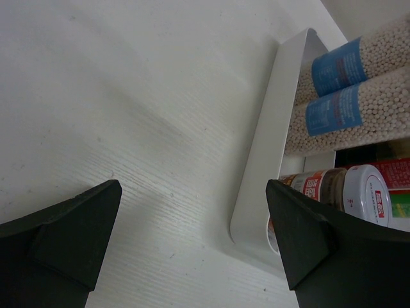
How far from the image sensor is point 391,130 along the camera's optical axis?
0.209m

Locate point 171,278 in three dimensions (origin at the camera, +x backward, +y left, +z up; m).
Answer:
(-0.184, 0.021, -0.090)

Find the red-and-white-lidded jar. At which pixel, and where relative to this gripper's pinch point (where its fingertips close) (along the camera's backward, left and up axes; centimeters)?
(349,192), offset (-3.2, -11.4, -0.9)

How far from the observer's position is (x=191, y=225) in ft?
0.664

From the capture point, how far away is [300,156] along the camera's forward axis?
29.0cm

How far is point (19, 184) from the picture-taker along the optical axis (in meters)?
0.139

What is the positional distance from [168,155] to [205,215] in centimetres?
6.0

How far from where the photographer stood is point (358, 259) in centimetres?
6.2

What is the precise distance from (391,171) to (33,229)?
312 mm

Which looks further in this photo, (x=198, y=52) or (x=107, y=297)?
(x=198, y=52)

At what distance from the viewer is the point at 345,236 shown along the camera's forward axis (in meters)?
0.069

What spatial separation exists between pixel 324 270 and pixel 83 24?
0.205 meters

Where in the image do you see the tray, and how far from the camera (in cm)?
(263,151), 23.8 cm

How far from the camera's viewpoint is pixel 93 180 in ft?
0.535

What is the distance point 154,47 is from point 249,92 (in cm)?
11.6

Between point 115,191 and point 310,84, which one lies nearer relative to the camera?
point 115,191

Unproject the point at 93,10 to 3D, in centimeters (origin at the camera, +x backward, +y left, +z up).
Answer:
(-18.3, 7.9, 10.9)

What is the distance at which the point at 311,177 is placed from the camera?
0.211 meters

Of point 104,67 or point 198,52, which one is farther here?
point 198,52
